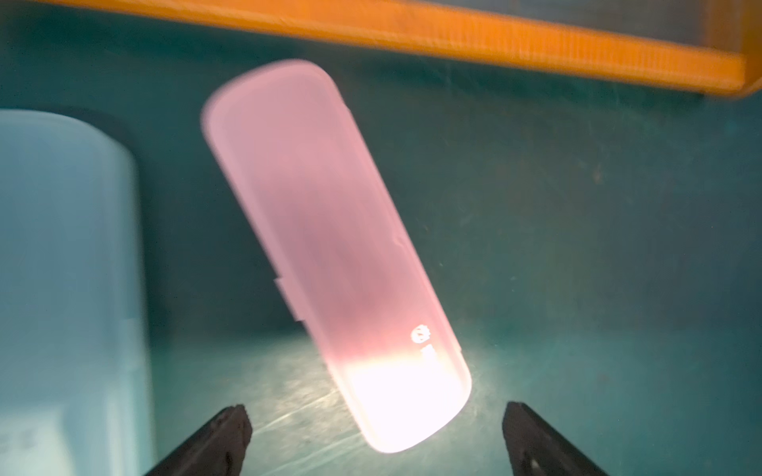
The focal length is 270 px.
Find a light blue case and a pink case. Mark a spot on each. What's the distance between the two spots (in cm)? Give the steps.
Light blue case: pixel (75, 374), depth ≈ 13.7 cm
Pink case: pixel (284, 139), depth ≈ 14.5 cm
Gap across the image ≈ 15.7 cm
Depth gap = 14.5 - 13.7 = 0.8 cm
Straight-line distance = √(gap across the image² + depth gap²) = √(15.7² + 0.8²) = 15.7 cm
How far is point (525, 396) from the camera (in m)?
0.189
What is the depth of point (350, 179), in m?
0.154
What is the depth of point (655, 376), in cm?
20.9
